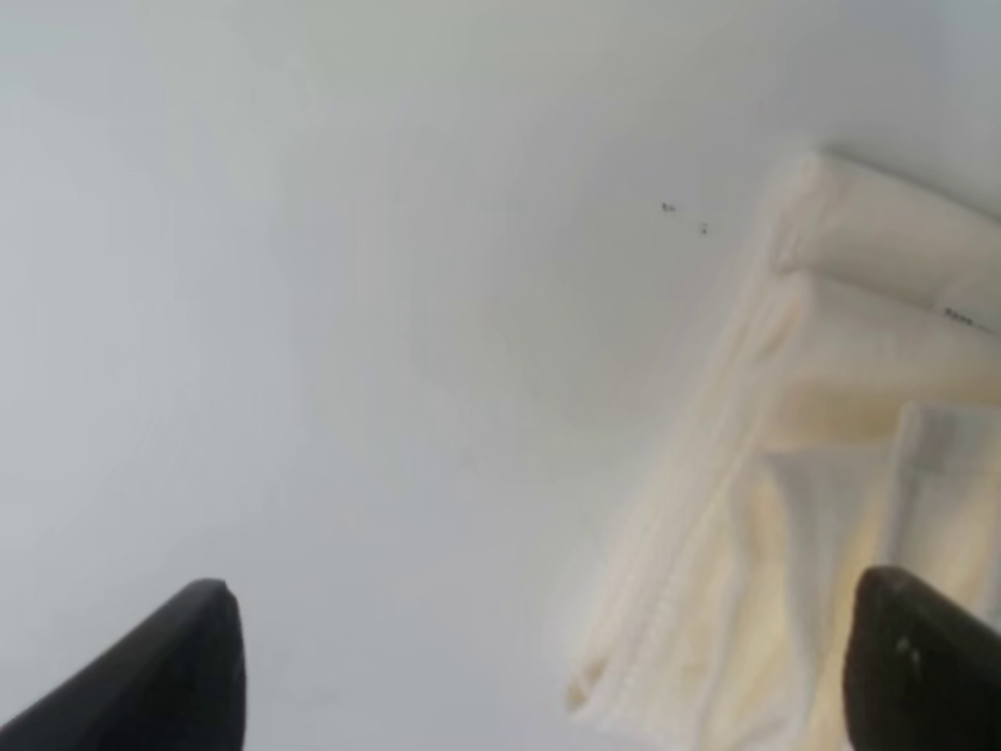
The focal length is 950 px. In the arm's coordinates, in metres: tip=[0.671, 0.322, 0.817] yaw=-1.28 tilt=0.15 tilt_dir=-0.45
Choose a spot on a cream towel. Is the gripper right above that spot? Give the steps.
Cream towel: at (814, 518)
Spot straight below the gripper: (484, 412)
Gap right in the image ≈ 0.070 m
Gap up in the image ≈ -0.024 m
Image right, in the arm's axes = (cos(yaw), sin(yaw)) = (cos(-1.28), sin(-1.28)) = (0.287, -0.958)
Image up, in the arm's axes = (-sin(yaw), cos(yaw)) = (0.958, 0.287)
Move = gap right · image right + gap up · image up = 0.070 · (0.287, -0.958) + (-0.024) · (0.958, 0.287) = (-0.003, -0.074) m
New position = tip + move = (0.671, 0.322) + (-0.003, -0.074) = (0.668, 0.248) m
Length of the move = √((-0.003)² + (-0.074)²) = 0.074 m
Lined up (within 0.02 m)? 0.074 ≥ 0.02, so no
